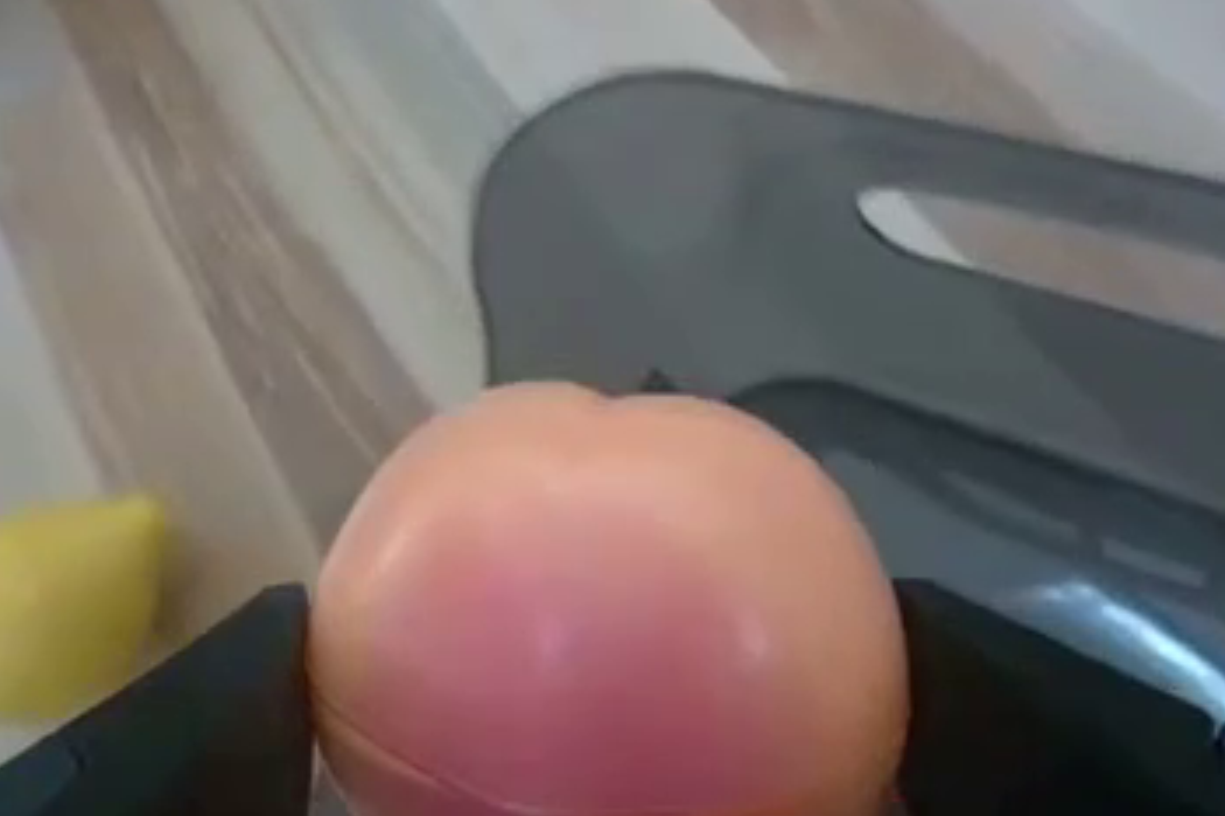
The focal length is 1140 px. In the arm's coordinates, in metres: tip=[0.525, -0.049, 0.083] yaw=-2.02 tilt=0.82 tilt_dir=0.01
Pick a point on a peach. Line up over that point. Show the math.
Peach: pixel (610, 712)
Spot straight below the gripper: (600, 620)
Gap right in the picture ≈ 0.009 m
Gap up in the picture ≈ -0.011 m
Picture right, in the arm's axes = (cos(yaw), sin(yaw)) = (cos(-2.02), sin(-2.02)) = (-0.434, -0.901)
Picture up, in the arm's axes = (-sin(yaw), cos(yaw)) = (0.901, -0.434)
Move = gap right × picture right + gap up × picture up = 0.009 × (-0.434, -0.901) + (-0.011) × (0.901, -0.434) = (-0.014, -0.003) m
New position = tip + move = (0.525, -0.049) + (-0.014, -0.003) = (0.511, -0.052) m
Distance to move = √((-0.014)² + (-0.003)²) = 0.014 m
Lined up to begin with (within 0.02 m)? 0.014 < 0.02, so yes
